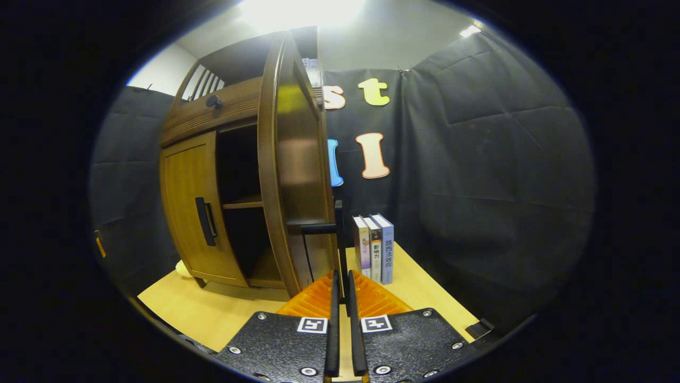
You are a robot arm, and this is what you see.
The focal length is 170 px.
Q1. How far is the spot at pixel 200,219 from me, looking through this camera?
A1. 322 mm

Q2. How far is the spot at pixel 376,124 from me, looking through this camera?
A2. 1069 mm

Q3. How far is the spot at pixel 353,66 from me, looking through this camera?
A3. 1042 mm

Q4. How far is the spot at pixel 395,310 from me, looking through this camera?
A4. 69 mm

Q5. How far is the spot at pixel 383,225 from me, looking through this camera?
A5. 569 mm

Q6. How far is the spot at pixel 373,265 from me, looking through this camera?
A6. 576 mm

